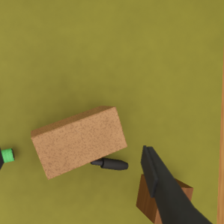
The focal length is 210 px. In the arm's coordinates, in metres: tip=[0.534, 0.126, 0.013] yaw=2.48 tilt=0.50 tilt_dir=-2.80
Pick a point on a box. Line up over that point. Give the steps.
Box: at (78, 140)
Spot straight below the gripper: (58, 137)
Offset right in the picture: about 0.014 m
Offset up in the picture: about -0.003 m
Picture right, in the arm's axes = (cos(yaw), sin(yaw)) = (cos(2.48), sin(2.48)) = (-0.789, 0.614)
Picture up, in the arm's axes = (-sin(yaw), cos(yaw)) = (-0.614, -0.789)
Move = offset right * picture right + offset up * picture up = 0.014 * (-0.789, 0.614) + (-0.003) * (-0.614, -0.789) = (-0.009, 0.011) m
Target = tip + move = (0.534, 0.126) + (-0.009, 0.011) = (0.525, 0.137) m
Distance to move = sqrt((-0.009)^2 + 0.011^2) = 0.014 m
Already lined up (within 0.02 m)? 0.014 < 0.02, so yes
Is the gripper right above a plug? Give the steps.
Plug: at (111, 164)
Spot straight below the gripper: (58, 137)
Offset right in the picture: about 0.050 m
Offset up in the picture: about -0.032 m
Picture right, in the arm's axes = (cos(yaw), sin(yaw)) = (cos(2.48), sin(2.48)) = (-0.789, 0.614)
Picture up, in the arm's axes = (-sin(yaw), cos(yaw)) = (-0.614, -0.789)
Move = offset right * picture right + offset up * picture up = 0.050 * (-0.789, 0.614) + (-0.032) * (-0.614, -0.789) = (-0.020, 0.056) m
Target = tip + move = (0.534, 0.126) + (-0.020, 0.056) = (0.514, 0.182) m
Distance to move = sqrt((-0.020)^2 + 0.056^2) = 0.059 m
Lined up (within 0.02 m)? 0.059 >= 0.02, so no
